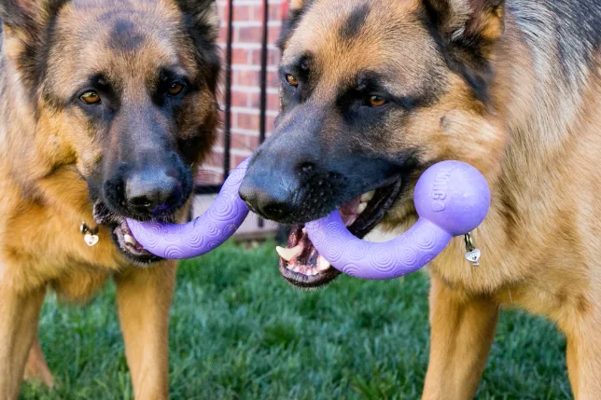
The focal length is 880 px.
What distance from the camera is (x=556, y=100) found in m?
2.91

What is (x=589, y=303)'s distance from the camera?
9.44 ft

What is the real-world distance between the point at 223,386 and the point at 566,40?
2.10m

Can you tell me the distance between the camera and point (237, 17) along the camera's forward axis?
7318mm

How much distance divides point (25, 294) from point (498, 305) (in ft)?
5.90

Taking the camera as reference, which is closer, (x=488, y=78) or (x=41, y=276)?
(x=488, y=78)

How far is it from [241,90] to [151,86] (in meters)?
4.24

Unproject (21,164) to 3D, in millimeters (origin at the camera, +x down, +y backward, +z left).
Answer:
(-132, -3247, 1042)

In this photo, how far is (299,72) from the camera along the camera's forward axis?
109 inches

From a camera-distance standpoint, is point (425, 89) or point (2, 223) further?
point (2, 223)

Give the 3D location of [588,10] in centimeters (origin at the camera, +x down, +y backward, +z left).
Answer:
(-68, -314, -103)

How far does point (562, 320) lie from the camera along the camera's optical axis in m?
2.96

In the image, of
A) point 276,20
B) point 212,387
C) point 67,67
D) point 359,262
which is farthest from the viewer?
point 276,20

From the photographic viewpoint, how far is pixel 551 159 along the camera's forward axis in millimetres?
2882

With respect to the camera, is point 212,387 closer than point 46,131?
No

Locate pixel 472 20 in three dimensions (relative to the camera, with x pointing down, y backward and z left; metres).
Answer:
(-0.56, -2.70, -0.53)

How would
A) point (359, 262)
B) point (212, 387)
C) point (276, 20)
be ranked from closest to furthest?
1. point (359, 262)
2. point (212, 387)
3. point (276, 20)

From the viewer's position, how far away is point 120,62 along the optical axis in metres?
3.06

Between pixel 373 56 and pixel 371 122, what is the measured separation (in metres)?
0.21

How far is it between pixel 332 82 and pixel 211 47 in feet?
2.91

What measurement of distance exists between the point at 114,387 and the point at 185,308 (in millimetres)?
1034

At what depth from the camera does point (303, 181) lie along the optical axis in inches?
99.7

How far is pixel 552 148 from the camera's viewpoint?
288 cm
